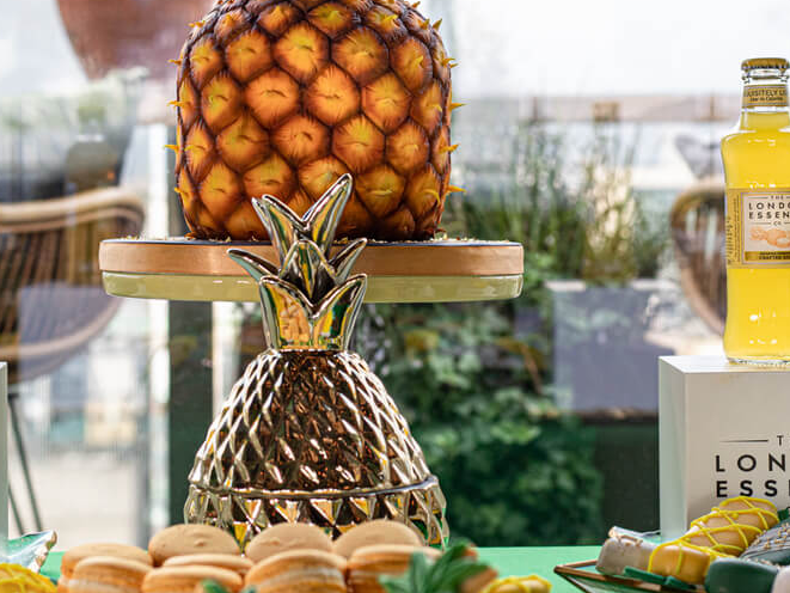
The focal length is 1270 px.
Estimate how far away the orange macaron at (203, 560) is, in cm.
71.3
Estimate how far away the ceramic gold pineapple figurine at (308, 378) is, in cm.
85.2
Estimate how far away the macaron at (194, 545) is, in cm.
75.7
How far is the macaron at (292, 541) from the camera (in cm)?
72.6
